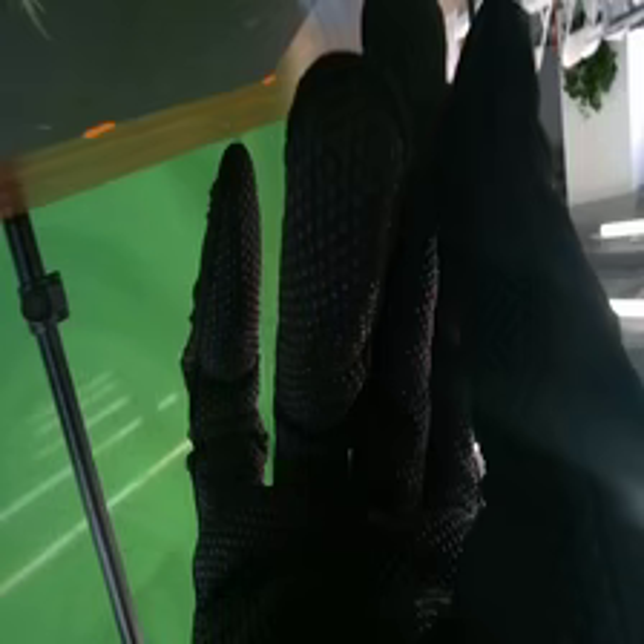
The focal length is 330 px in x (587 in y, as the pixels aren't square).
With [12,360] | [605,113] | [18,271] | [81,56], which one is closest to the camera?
[81,56]

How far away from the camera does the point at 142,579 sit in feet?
3.73

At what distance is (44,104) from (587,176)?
571.8cm

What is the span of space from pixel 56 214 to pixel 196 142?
0.85m

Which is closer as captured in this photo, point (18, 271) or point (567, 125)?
point (18, 271)

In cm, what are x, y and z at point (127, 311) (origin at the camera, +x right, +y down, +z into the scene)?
(-65.2, -1.5, 106.7)

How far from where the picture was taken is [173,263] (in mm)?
1140

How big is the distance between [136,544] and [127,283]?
51.2cm

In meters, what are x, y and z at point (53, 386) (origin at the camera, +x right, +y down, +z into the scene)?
(-0.296, 0.041, 0.350)

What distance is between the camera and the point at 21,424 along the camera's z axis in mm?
936

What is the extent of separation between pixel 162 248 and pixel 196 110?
905 millimetres

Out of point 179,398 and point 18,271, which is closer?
point 18,271

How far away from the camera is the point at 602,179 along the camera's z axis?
4.26 metres

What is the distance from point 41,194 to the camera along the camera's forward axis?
0.31 meters

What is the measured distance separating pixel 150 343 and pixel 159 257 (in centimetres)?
16.9

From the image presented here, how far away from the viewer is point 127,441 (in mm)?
1088

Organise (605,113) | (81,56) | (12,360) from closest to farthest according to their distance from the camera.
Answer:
(81,56) → (12,360) → (605,113)

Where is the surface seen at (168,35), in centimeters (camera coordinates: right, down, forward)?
(-10.0, -10.2, 20.6)

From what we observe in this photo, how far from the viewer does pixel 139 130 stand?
29.9cm

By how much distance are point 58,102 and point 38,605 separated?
3.831 ft

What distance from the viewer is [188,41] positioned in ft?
0.72

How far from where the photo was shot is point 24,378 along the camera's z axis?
0.94m

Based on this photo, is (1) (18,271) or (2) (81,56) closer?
(2) (81,56)
